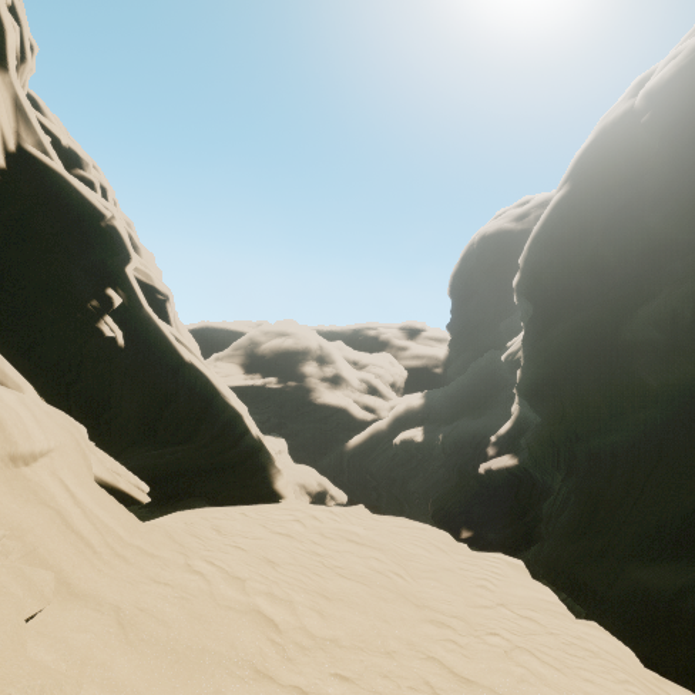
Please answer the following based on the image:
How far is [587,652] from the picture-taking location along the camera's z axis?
736 centimetres

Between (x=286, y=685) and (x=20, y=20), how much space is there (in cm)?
1816

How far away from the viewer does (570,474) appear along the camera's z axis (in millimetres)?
28301

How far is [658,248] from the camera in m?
26.4

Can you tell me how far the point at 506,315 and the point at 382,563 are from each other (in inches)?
2861

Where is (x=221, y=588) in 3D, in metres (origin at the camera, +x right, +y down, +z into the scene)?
(-1.69, 3.23, 5.81)

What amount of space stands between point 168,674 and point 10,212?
434 inches

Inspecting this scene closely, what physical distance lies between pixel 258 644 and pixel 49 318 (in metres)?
10.3

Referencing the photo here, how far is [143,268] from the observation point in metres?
18.6

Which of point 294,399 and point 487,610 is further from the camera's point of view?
point 294,399

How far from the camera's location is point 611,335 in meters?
27.6

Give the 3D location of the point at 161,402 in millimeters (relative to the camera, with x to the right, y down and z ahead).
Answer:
(-6708, 2025, 15957)

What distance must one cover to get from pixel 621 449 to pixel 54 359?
26309 millimetres

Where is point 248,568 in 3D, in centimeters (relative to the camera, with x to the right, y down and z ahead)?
(-148, 330, 650)

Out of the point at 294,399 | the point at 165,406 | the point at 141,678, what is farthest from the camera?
the point at 294,399

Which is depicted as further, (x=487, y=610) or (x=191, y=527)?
(x=487, y=610)

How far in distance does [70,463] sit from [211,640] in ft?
11.2

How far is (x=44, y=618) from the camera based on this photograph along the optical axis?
13.9ft

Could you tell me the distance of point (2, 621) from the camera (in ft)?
7.45

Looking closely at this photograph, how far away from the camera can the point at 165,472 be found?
18.8 m

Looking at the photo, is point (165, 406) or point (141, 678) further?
point (165, 406)

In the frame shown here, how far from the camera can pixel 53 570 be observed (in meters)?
4.82

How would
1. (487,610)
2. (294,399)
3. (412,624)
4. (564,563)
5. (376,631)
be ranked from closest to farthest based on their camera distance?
(376,631) < (412,624) < (487,610) < (564,563) < (294,399)
